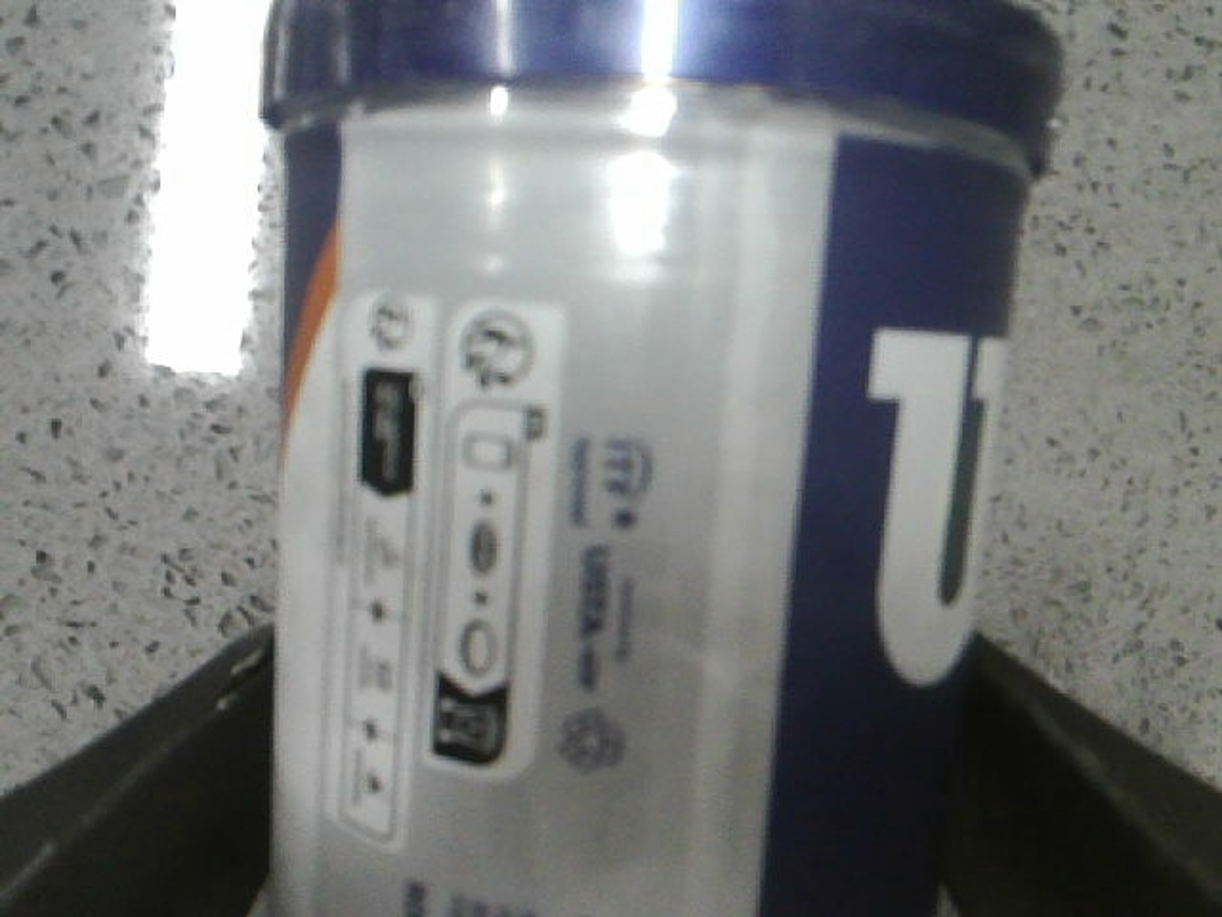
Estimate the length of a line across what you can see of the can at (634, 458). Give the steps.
True size ≈ 5.8 cm
Opposite edges: (283, 458), (988, 458)
Apparent size = 988 - 283 = 705 px
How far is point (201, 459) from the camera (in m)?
0.132
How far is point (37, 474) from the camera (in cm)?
12.9
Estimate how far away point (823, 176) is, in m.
0.066
